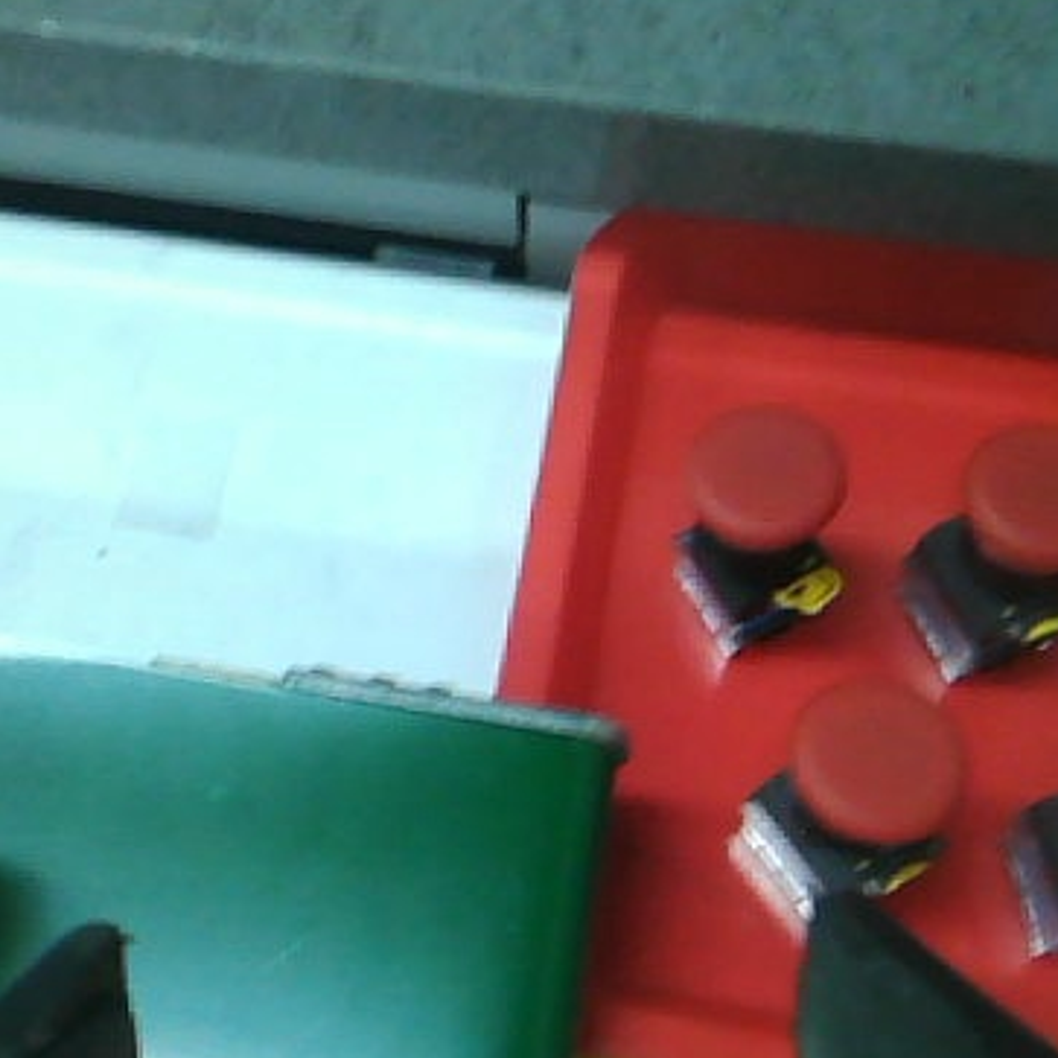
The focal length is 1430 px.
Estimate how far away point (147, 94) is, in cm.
40.4
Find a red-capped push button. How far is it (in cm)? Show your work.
Location: (1047, 494)
Endpoints: (1049, 426), (1049, 572)
Apparent size = 572 - 426 = 146 px
Actual size ≈ 3.5 cm
Distance from the camera = focal length × actual size / apparent size = 1430 × 3.5 / 146 = 34.3 cm
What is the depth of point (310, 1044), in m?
0.30
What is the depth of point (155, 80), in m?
0.40
